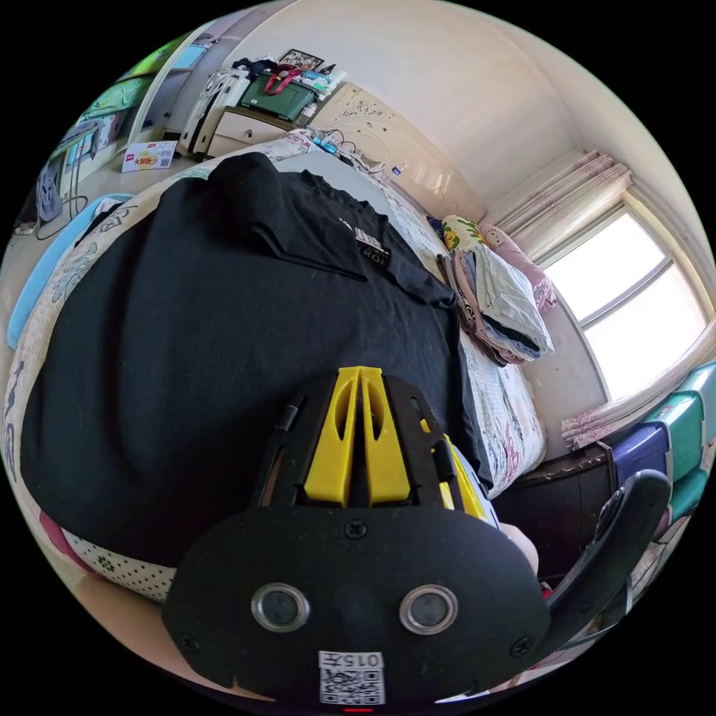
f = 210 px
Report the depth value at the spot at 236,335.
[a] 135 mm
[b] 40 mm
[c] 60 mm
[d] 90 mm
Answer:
a
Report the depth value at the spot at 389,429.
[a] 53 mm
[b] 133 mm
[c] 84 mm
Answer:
c
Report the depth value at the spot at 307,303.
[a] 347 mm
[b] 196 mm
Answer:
b
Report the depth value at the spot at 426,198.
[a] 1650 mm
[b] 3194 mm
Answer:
a
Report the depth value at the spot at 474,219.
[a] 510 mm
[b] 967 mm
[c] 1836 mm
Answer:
c
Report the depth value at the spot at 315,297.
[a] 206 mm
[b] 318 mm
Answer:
a
